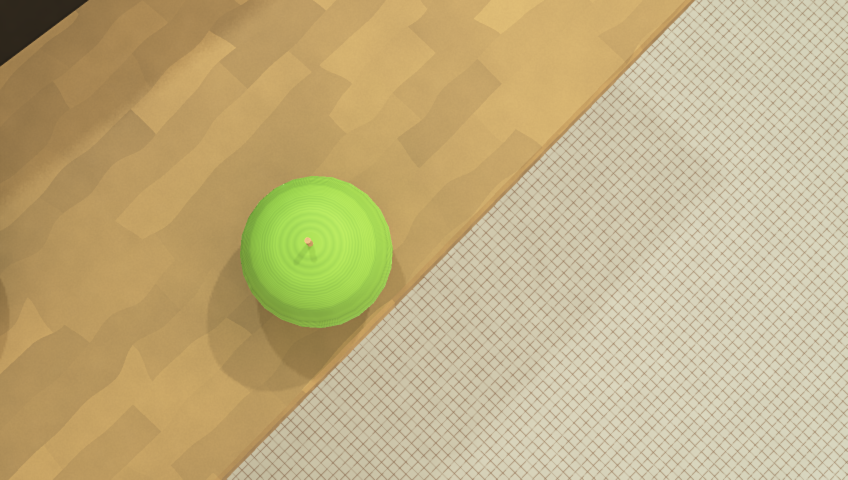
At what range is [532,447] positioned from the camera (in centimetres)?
137.6

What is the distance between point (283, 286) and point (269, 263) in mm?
11

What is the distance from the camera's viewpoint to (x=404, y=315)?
1.395 m

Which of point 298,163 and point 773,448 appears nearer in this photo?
point 298,163

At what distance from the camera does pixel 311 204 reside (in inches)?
17.12

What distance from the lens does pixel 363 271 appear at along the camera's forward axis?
0.437 meters

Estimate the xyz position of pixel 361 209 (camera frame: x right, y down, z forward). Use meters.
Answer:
(-0.026, -0.013, 0.442)

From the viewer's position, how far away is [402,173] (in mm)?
495

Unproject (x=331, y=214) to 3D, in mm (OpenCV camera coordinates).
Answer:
(-38, -10, 434)

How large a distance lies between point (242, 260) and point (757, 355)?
108.4cm

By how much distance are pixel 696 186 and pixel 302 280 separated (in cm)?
107.5

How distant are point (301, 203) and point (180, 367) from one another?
0.347 ft

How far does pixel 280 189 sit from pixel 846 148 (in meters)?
1.167

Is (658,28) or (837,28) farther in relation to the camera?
(837,28)

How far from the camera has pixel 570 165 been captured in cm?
142.2

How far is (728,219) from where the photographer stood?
1.414 meters

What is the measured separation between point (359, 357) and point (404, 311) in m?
0.084

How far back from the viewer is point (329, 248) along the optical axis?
430 mm

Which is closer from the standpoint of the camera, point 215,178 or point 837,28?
point 215,178

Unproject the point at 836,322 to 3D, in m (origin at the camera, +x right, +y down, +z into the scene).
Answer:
(0.541, 0.108, 1.398)

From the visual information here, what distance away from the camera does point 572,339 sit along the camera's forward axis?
139.3cm
